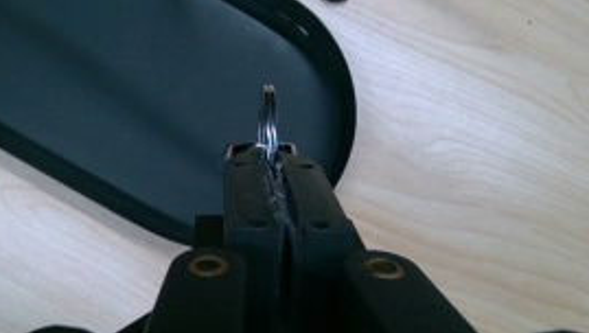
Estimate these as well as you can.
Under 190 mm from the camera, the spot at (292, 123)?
no

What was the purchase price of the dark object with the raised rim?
The photograph does not show its price, so I cannot tell.

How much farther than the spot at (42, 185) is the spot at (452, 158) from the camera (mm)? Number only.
42

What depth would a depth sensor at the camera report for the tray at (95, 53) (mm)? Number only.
280

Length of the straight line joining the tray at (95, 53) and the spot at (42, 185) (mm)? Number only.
87

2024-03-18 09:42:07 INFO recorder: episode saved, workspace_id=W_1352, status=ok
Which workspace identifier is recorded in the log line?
W_1352

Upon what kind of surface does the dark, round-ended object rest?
On a light wood-grain surface.

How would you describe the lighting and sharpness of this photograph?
The image is somewhat soft and grainy, with dim lighting over the dark areas.

